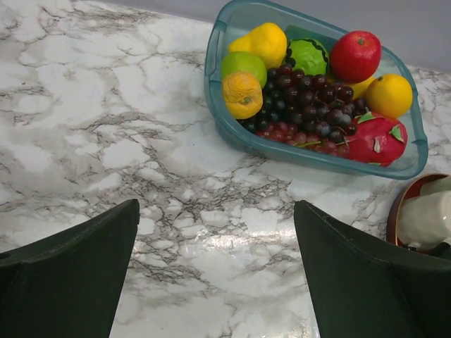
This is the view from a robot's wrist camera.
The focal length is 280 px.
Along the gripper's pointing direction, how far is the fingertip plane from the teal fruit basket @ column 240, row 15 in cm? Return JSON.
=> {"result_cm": 36.7}
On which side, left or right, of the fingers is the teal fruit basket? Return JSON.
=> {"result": "right"}
